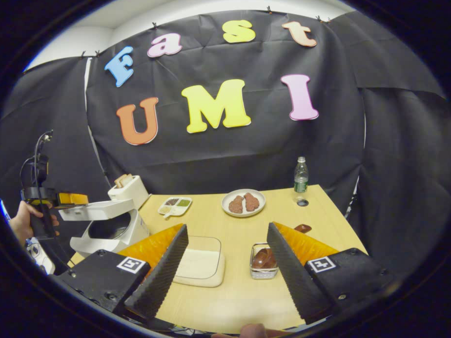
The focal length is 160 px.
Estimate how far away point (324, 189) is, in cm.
87.6
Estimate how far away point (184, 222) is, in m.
0.632
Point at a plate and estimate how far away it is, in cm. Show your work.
Location: (241, 192)
Endpoints: (221, 203), (265, 203)
Size in pixels = 265 - 221 = 44 px
Physical size ≈ 20.5 cm
Depth = focal length * physical size / size in pixels = 160 * 20.5 / 44 = 74.5 cm
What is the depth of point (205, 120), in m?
0.851
